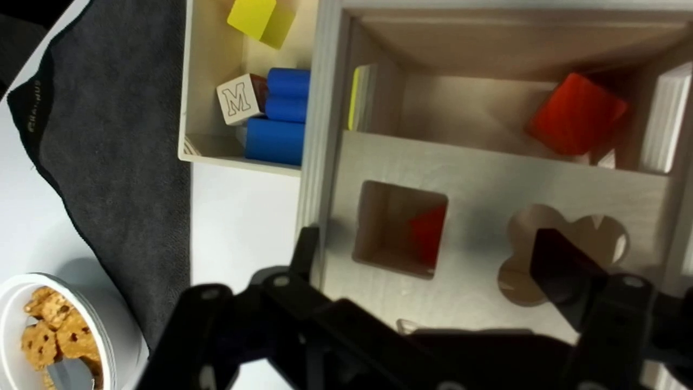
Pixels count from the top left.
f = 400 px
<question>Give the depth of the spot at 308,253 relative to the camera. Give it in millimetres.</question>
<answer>134</answer>
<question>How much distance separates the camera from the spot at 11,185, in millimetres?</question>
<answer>420</answer>
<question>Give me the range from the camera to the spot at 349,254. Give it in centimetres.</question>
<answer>16.4</answer>
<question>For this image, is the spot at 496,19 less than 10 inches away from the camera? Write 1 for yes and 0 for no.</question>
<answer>1</answer>
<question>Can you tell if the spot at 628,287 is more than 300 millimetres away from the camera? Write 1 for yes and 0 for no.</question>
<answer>0</answer>
